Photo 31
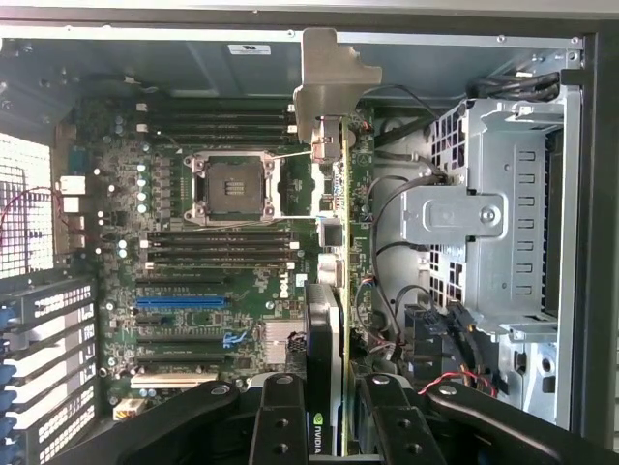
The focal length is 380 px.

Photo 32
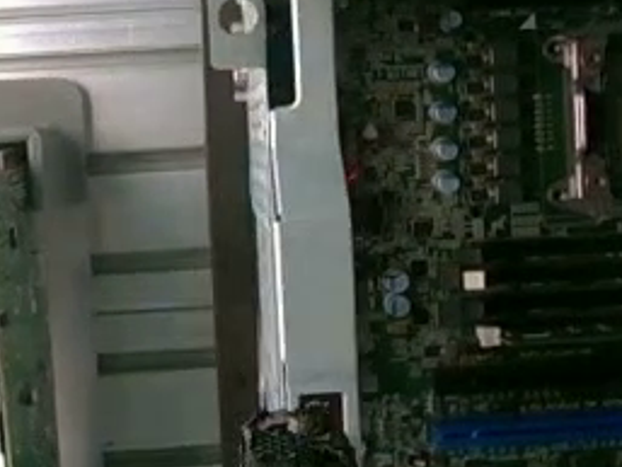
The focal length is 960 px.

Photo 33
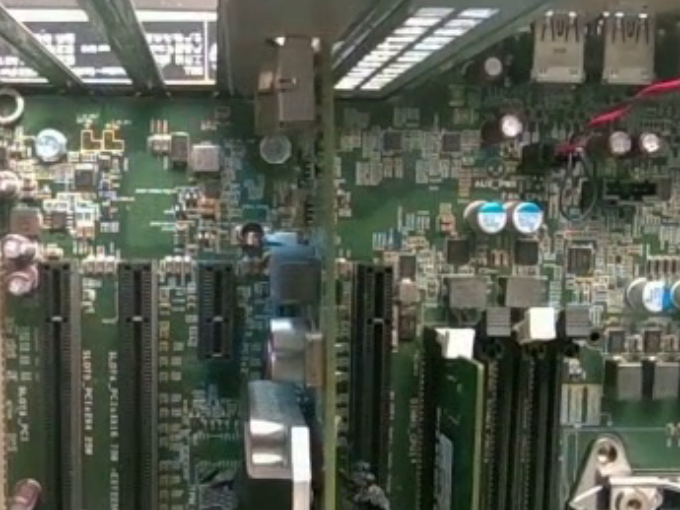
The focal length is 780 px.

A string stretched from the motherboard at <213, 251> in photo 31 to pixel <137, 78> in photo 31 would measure 17.3 centimeters.
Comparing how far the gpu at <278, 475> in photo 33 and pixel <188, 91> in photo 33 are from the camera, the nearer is the gpu at <278, 475> in photo 33.
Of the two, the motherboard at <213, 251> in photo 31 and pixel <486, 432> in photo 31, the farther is the motherboard at <213, 251> in photo 31.
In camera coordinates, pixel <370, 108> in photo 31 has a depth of 39.1 centimeters.
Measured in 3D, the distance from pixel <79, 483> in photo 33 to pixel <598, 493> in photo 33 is 14.2 centimeters.
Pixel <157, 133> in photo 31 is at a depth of 38.1 centimeters.
